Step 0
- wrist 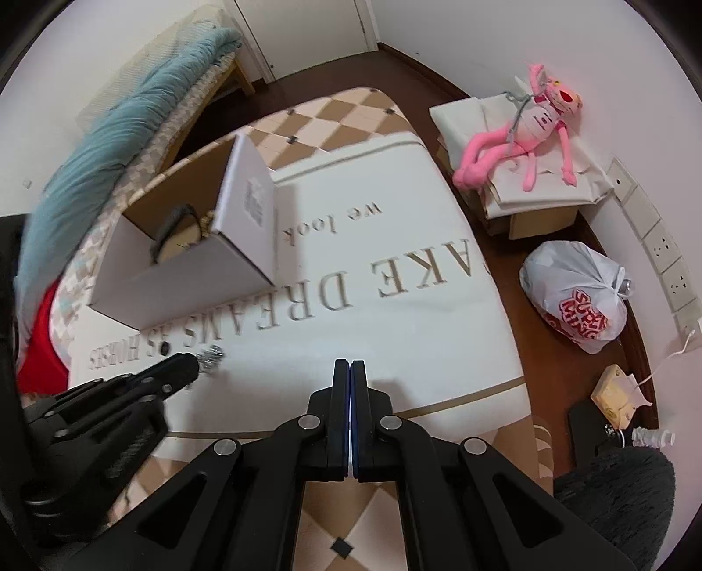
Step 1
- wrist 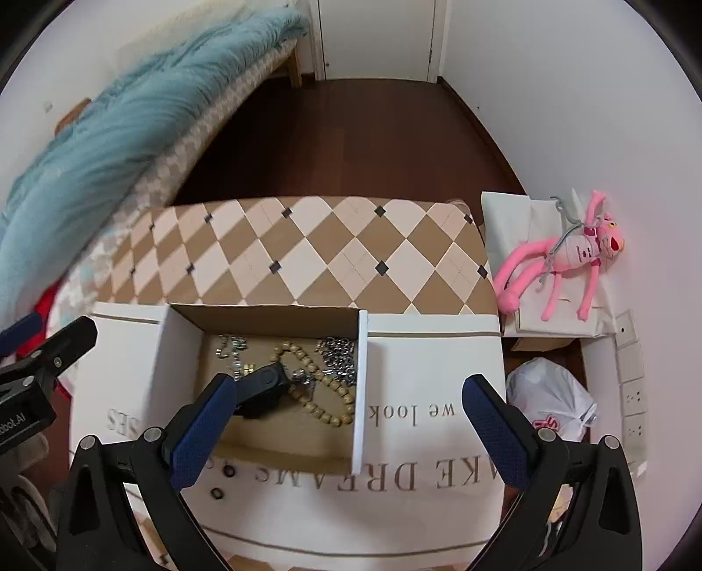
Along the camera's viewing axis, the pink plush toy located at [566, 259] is 51.8 centimeters out.
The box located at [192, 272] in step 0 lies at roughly 16.0 centimeters from the camera.
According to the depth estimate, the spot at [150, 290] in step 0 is 16.6 centimeters from the camera.
